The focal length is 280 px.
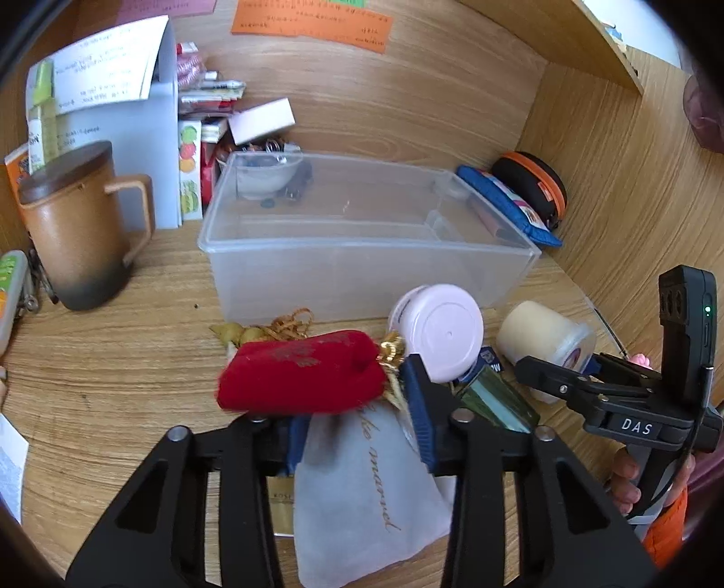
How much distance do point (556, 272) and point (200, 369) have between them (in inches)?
18.97

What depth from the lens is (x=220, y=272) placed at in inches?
5.49

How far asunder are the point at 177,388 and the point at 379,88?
41.7cm

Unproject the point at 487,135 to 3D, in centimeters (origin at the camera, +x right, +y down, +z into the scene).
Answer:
(22.9, -29.0, 41.2)

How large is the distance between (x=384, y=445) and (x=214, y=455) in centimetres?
7.0

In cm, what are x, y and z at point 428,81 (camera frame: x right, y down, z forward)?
(10.0, -32.0, 32.2)

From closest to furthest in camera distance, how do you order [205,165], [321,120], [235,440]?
1. [235,440]
2. [205,165]
3. [321,120]

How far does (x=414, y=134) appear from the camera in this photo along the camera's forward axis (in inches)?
15.17

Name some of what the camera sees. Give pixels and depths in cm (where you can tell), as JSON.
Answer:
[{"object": "red velvet pouch", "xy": [301, 378], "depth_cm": 7.7}, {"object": "pink round jar", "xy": [441, 333], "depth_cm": 15.7}, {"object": "white drawstring pouch", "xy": [367, 489], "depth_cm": 9.2}, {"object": "clear plastic bin", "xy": [362, 240]}, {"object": "brown lidded mug", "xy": [77, 231]}]

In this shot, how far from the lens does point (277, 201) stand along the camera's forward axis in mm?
283

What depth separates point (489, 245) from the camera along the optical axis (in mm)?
189

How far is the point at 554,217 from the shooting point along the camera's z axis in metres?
0.353

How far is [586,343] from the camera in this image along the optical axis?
0.152m

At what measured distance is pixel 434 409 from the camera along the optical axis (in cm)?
8.1

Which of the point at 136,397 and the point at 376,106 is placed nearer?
the point at 136,397

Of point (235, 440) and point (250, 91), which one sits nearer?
point (235, 440)

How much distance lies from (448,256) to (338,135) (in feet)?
0.929

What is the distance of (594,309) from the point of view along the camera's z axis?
1.054 feet
